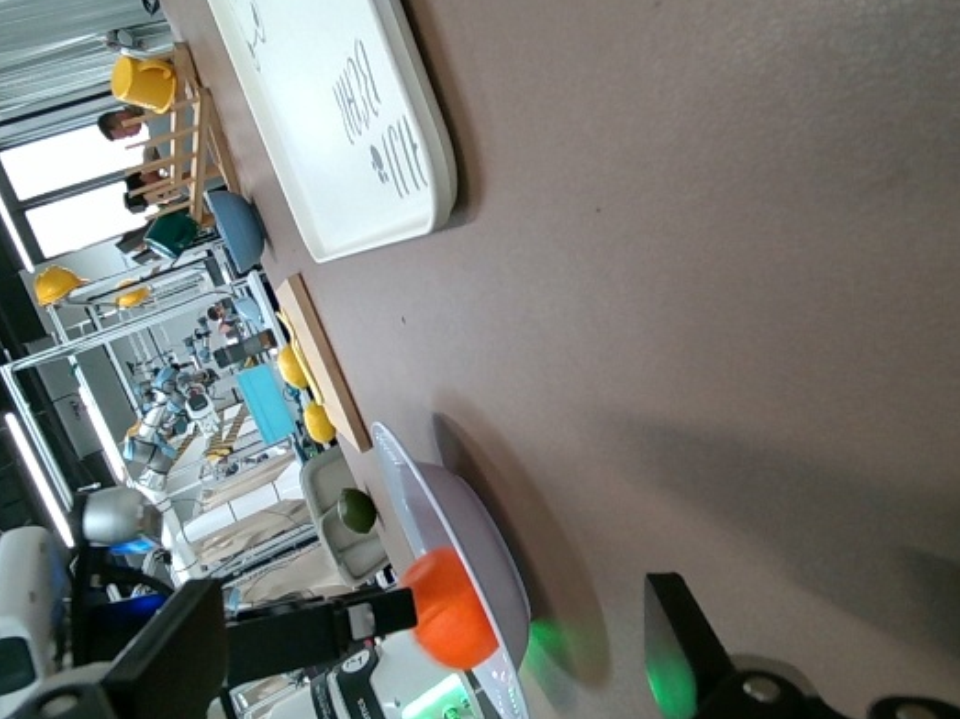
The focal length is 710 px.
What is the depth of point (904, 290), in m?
0.111
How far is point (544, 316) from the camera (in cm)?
24.1
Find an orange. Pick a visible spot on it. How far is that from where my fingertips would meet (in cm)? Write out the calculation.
Where the fingertips would meet: at (436, 584), depth ≈ 16.4 cm
Orange: at (446, 608), depth ≈ 42.2 cm
Ahead = object depth - fingertip depth = 42.2 - 16.4 = 25.8 cm
Right of the fingertips ≈ -1.1 cm
Down from the fingertips ≈ 10.9 cm
Total distance = √(ahead² + right² + down²) = √(25.8² + (-1.1)² + 10.9²) = 28.0 cm
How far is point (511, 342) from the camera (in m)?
0.282
